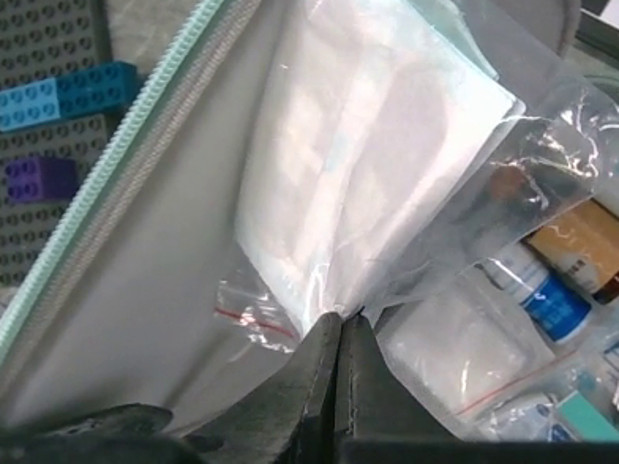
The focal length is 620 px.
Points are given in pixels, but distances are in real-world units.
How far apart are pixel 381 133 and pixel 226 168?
45 mm

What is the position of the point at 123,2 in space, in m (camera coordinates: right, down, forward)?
(-0.147, -0.184, 0.513)

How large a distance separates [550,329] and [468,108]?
29.1 cm

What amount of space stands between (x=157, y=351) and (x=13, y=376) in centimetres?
3.9

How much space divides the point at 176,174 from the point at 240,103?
0.074 feet

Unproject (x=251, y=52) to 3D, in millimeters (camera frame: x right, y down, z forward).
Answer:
(-12, -39, 138)

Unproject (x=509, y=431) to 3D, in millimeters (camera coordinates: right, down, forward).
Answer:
(128, 128, 385)

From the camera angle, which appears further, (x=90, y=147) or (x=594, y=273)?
(x=90, y=147)

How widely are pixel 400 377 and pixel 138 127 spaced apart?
319 mm

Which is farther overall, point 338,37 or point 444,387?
point 444,387

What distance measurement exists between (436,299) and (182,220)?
27.3 centimetres

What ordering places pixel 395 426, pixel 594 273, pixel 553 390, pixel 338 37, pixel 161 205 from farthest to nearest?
pixel 553 390
pixel 594 273
pixel 161 205
pixel 338 37
pixel 395 426

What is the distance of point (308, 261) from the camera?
0.495 feet

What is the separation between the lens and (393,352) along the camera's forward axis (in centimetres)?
41.7

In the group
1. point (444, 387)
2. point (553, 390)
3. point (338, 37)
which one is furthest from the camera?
point (444, 387)

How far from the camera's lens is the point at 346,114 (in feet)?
0.44

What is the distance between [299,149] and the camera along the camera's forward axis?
14.4 centimetres

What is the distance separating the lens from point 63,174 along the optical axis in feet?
1.63

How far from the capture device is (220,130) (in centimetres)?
14.8

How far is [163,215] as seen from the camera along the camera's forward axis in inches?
6.12

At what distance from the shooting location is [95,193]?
0.461 ft

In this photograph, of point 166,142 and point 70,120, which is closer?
point 166,142

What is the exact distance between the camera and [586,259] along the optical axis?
34.4 centimetres
